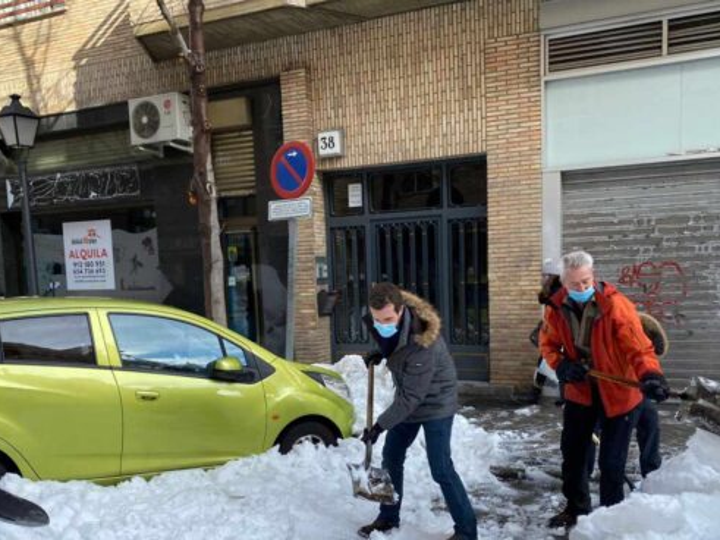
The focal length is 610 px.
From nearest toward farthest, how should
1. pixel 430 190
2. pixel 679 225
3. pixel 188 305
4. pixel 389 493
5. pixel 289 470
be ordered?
pixel 389 493 → pixel 289 470 → pixel 679 225 → pixel 430 190 → pixel 188 305

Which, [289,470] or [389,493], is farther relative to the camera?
[289,470]

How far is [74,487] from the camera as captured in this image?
3.92 metres

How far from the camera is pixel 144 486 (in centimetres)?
418

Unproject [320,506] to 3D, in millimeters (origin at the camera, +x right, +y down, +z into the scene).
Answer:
(-268, 1612, 4188)

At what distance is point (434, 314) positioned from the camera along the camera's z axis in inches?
141

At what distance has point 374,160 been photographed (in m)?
8.84

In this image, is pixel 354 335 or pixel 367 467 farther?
pixel 354 335

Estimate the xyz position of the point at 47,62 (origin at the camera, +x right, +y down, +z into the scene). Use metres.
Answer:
(-5.59, -3.72, 11.19)

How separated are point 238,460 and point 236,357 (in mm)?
760

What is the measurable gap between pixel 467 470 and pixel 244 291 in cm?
607

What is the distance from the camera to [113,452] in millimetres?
4158

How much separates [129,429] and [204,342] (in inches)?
32.3

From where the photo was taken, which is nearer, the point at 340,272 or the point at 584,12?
the point at 584,12

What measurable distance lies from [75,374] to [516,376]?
224 inches

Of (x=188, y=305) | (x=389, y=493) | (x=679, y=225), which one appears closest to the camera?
(x=389, y=493)

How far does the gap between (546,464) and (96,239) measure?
9221 millimetres

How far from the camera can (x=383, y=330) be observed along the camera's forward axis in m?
3.58

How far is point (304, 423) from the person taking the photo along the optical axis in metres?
4.95

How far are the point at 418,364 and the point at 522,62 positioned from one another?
5.74m

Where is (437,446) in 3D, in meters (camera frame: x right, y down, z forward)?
(0.46, 1.03, 3.58)

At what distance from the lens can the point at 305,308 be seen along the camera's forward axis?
30.5ft

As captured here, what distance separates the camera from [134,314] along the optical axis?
4.48m
